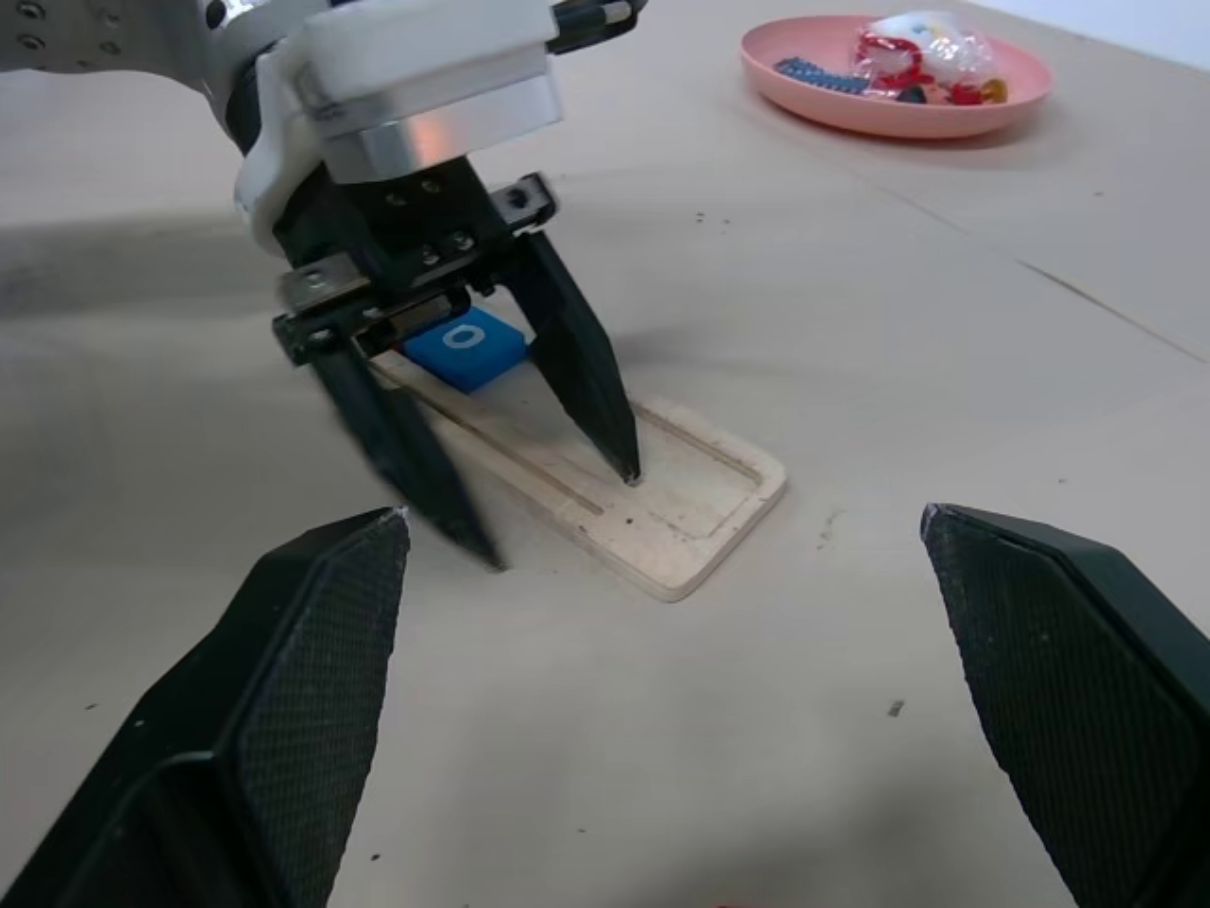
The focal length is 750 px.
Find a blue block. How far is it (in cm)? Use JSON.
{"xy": [467, 350], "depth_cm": 25.4}
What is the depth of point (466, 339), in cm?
26.0
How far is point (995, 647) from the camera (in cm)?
8.4
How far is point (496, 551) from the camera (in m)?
0.201
